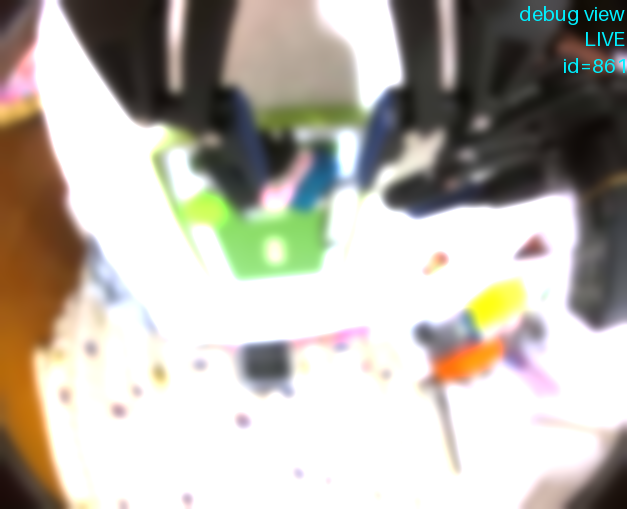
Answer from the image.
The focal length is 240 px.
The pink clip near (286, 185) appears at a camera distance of one hundred seventy-six millimetres.
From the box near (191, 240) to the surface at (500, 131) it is two hundred twenty millimetres.
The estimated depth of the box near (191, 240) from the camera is one hundred ninety millimetres.
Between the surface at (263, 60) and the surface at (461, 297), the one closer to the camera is the surface at (263, 60).
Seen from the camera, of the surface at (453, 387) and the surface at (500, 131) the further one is the surface at (453, 387).
